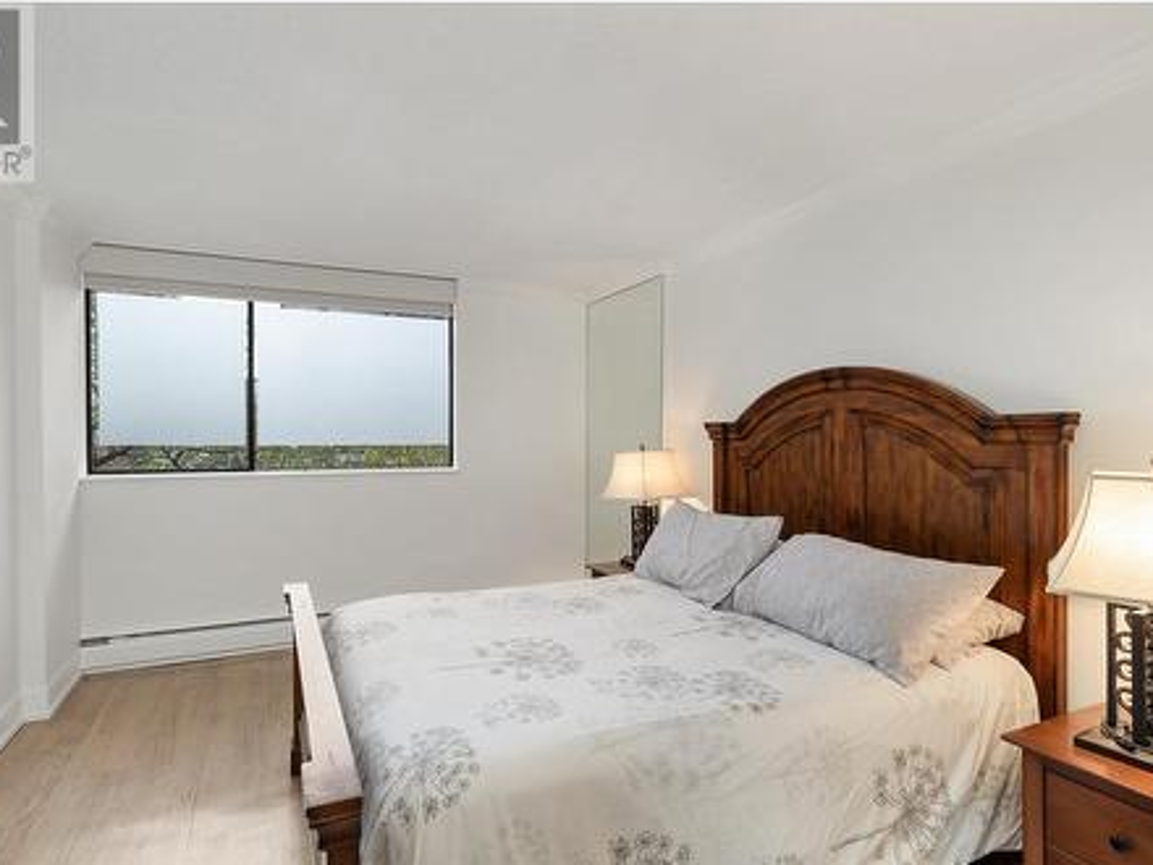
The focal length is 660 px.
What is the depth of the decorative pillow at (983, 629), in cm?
194.1
